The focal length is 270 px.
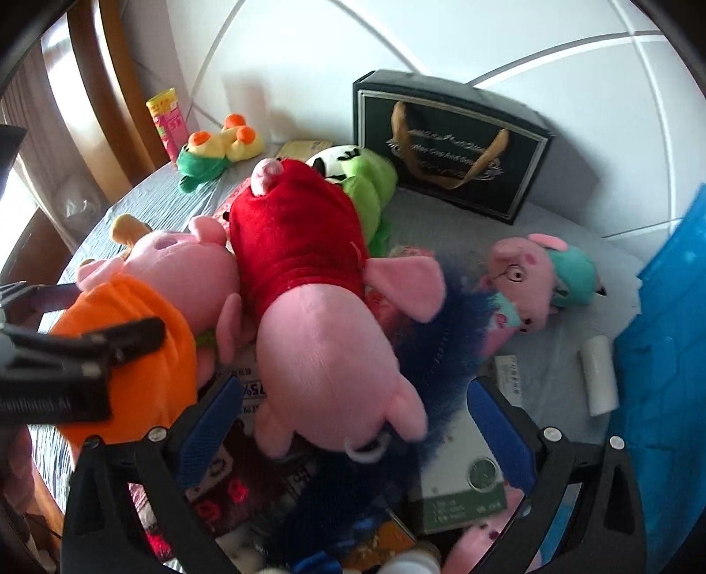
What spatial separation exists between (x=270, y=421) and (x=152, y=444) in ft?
0.242

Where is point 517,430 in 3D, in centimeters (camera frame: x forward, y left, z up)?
(6.7, -5.2, -4.2)

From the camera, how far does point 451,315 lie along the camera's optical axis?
0.187 m

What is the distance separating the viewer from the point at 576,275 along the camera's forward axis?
247mm

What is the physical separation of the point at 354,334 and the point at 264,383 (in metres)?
0.055

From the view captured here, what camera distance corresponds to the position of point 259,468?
4.80 inches

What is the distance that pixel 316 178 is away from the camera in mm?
165

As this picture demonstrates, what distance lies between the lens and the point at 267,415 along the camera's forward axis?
4.98 inches

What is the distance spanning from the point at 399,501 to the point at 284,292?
0.164 metres

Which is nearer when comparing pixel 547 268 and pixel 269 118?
pixel 547 268

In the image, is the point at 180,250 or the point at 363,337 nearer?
the point at 363,337

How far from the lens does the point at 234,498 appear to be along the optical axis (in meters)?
0.112

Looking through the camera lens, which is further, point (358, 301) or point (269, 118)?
point (269, 118)

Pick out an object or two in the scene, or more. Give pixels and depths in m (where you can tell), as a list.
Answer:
- blue bin (662,336)
- red-dressed pig plush (317,300): 0.124 m
- white roll (598,375)

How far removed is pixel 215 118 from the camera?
0.500 m

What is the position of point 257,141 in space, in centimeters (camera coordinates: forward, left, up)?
(44.6, 18.8, 30.9)

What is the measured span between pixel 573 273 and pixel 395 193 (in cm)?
28.1

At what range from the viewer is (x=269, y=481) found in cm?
12.0
